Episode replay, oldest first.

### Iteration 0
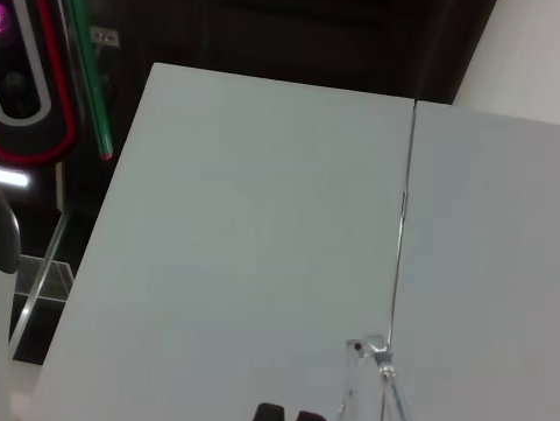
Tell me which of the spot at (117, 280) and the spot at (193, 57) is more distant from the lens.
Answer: spot at (193, 57)
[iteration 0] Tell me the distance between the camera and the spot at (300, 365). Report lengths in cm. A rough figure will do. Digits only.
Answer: 78

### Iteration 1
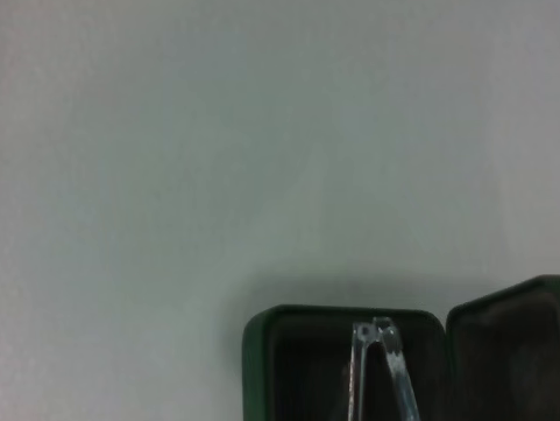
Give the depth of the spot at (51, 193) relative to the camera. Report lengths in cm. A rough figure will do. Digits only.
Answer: 20
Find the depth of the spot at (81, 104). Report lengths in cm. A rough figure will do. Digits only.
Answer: 21
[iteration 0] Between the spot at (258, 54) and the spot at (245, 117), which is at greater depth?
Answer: spot at (258, 54)
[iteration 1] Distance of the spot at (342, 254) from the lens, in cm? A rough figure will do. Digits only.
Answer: 23
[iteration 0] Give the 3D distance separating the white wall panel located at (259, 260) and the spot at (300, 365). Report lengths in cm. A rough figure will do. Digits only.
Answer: 14
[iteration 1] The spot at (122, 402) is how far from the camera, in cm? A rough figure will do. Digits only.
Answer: 19
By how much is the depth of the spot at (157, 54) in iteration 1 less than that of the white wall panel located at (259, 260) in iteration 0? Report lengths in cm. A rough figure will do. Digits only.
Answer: 62
